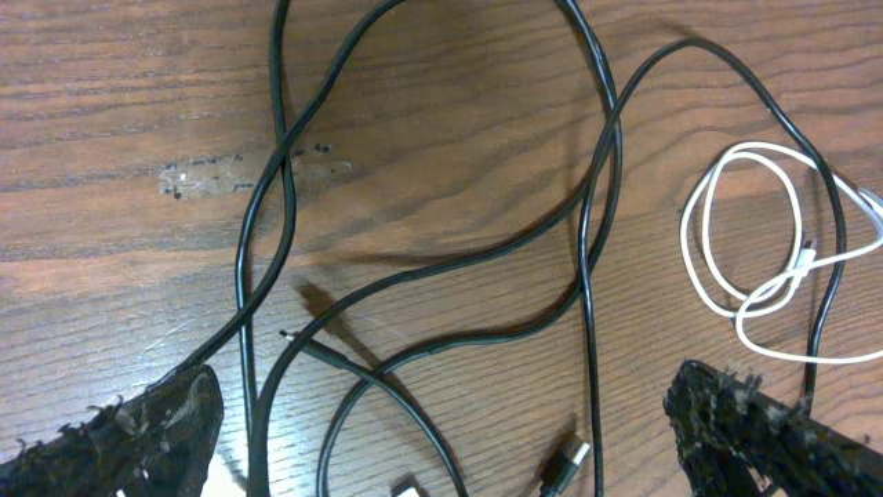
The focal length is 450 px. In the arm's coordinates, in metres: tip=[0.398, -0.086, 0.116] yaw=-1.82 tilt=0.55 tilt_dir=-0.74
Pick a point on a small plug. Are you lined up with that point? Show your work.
Small plug: at (562, 467)
Where the gripper would land: (367, 331)
Error right in the image ≈ 0.102 m
Error up in the image ≈ -0.074 m
Image right, in the arm's axes = (cos(yaw), sin(yaw)) = (cos(-1.82), sin(-1.82)) = (-0.247, -0.969)
Image up, in the arm's axes = (-sin(yaw), cos(yaw)) = (0.969, -0.247)
Move = error right × image right + error up × image up = 0.102 × (-0.247, -0.969) + (-0.074) × (0.969, -0.247) = (-0.097, -0.081) m
New position = tip + move = (0.398, -0.086) + (-0.097, -0.081) = (0.301, -0.167) m
Length of the move = √((-0.097)² + (-0.081)²) = 0.126 m
Lined up (within 0.02 m)? 0.126 ≥ 0.02, so no
